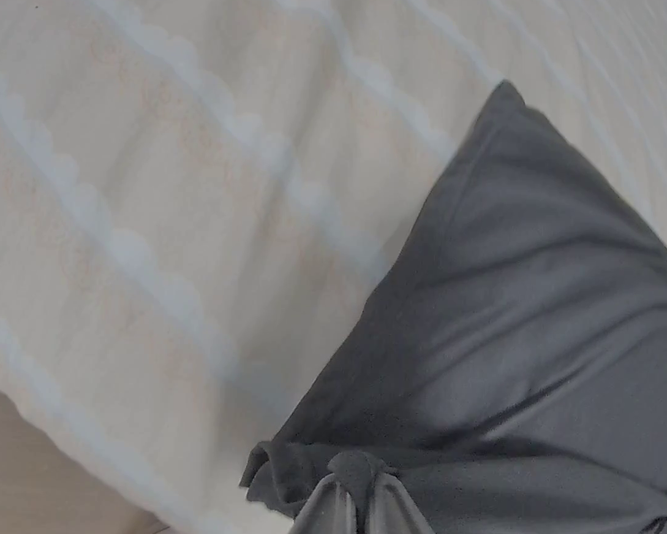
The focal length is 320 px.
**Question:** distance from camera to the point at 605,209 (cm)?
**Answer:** 18.0

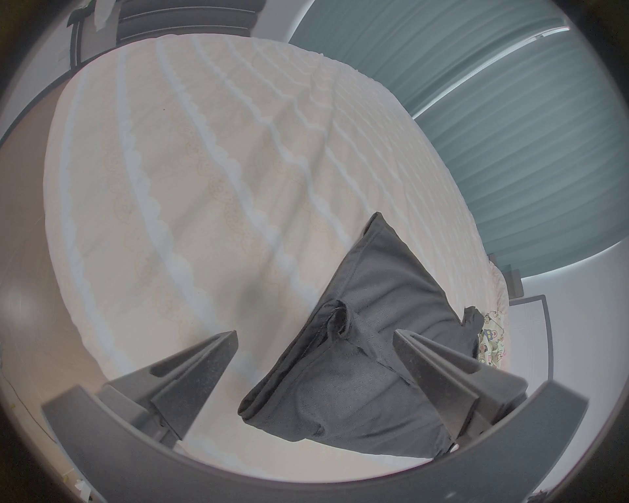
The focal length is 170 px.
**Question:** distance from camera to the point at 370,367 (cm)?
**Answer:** 15.3

